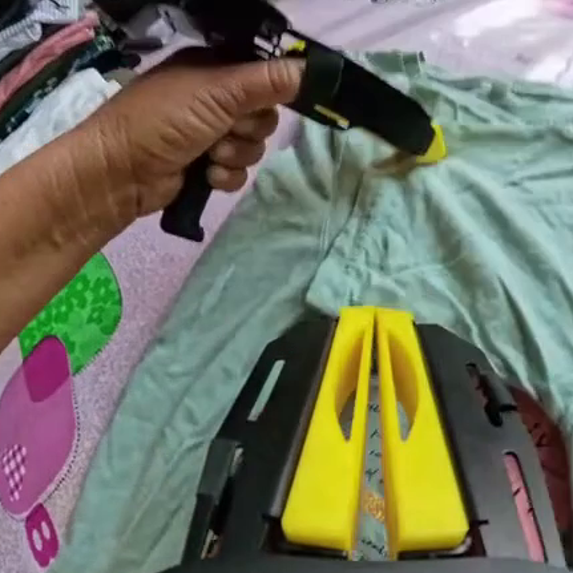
1. I want the one farther from the camera, the surface at (561, 112) or the surface at (508, 246).
the surface at (561, 112)
2. distance camera the surface at (200, 286)
No need to be exact.
around 351 millimetres
3. distance camera the surface at (479, 186)
No need to be exact.
around 307 millimetres
4. does the surface at (515, 108) exceed 180 millimetres in distance from the camera
yes
5. Give me the depth of the surface at (364, 241). No need to be exact.
around 320 millimetres
